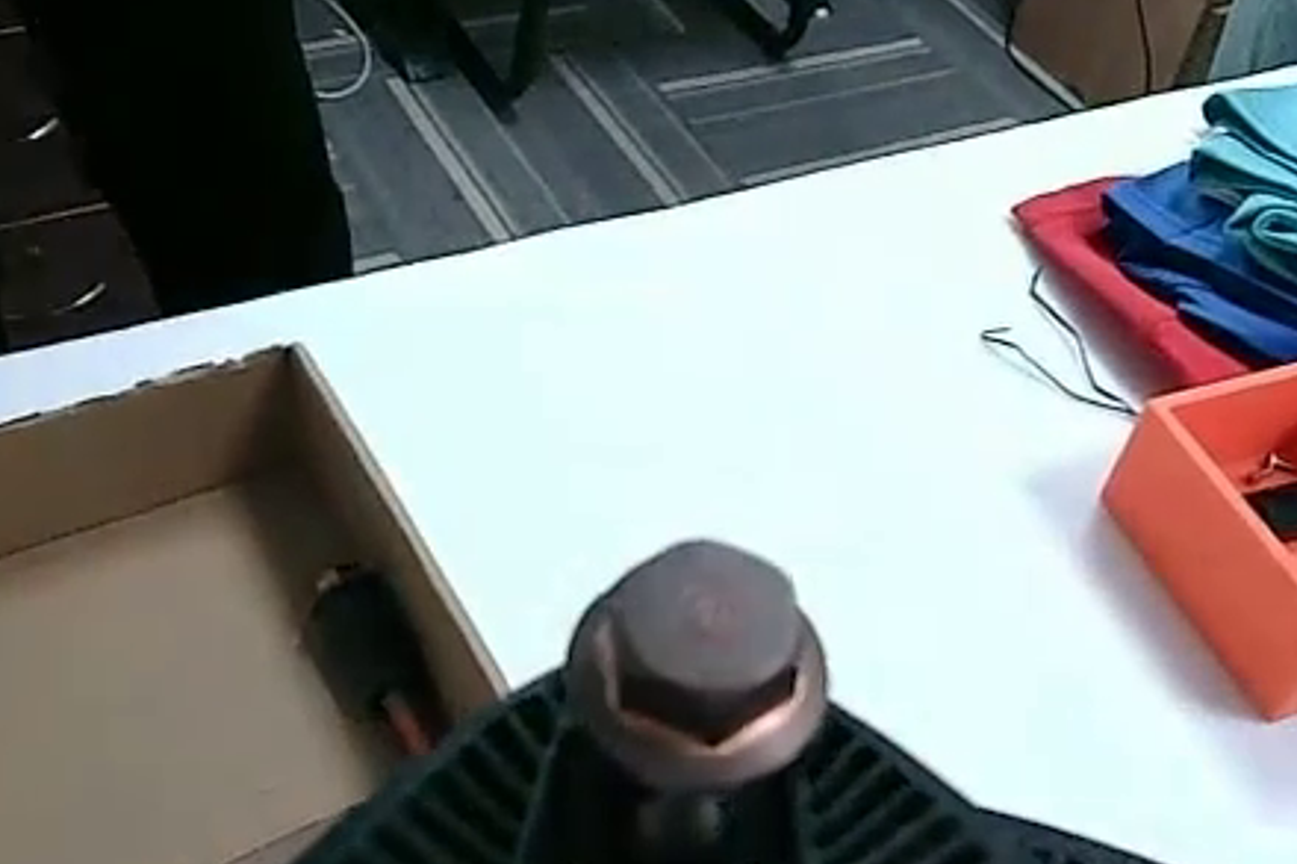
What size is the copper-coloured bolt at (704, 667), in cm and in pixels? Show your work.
Physical span ≈ 2.2 cm
Opposite edges: (586, 727), (805, 618)
Span in the image = √((805 - 586)² + (727 - 618)²) = 245 px
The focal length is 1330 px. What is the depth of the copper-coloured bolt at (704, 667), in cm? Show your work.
Distance from the camera = focal length × physical span / span in the image = 1330 × 2.2 / 245 = 11.9 cm
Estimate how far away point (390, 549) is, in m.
0.40
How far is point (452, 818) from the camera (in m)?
0.10
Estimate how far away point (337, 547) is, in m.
0.43
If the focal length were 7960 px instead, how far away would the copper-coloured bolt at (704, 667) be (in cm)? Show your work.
Distance from the camera = focal length × physical span / span in the image = 7960 × 2.2 / 245 = 71.5 cm
